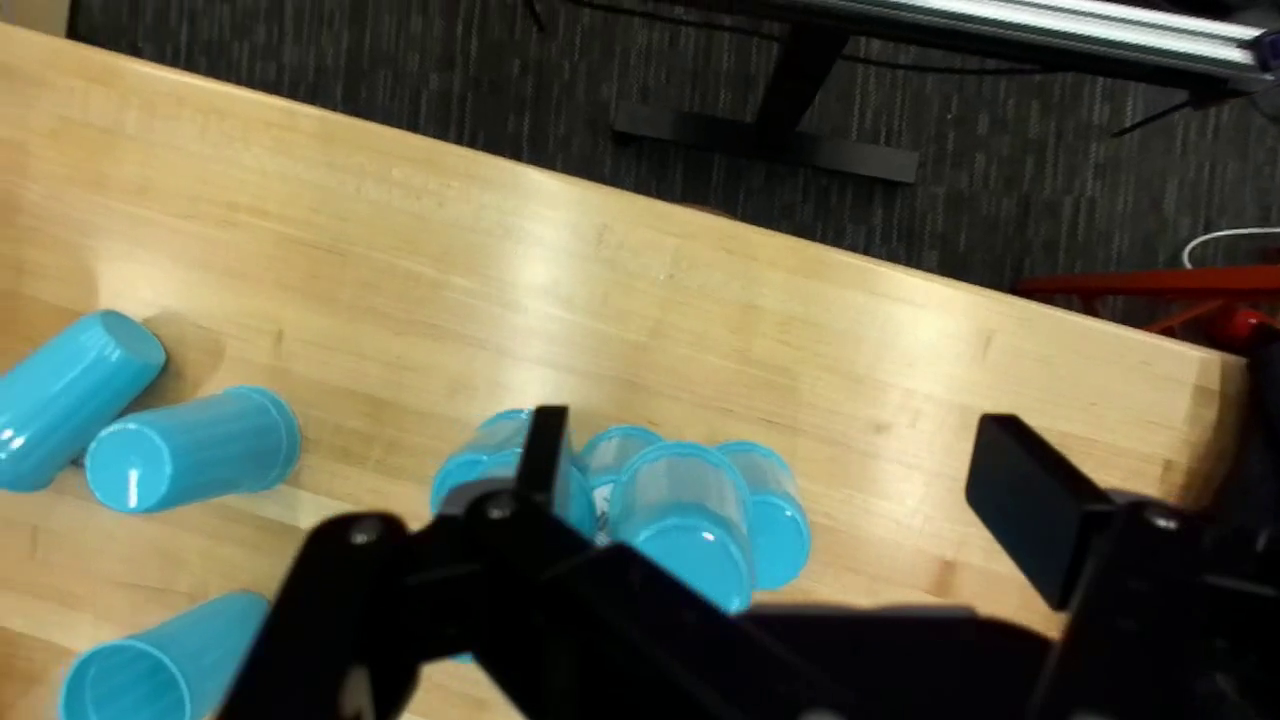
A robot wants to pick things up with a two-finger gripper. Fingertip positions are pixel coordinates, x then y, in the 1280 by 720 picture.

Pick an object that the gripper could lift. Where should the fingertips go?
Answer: [[162, 389], [187, 521]]

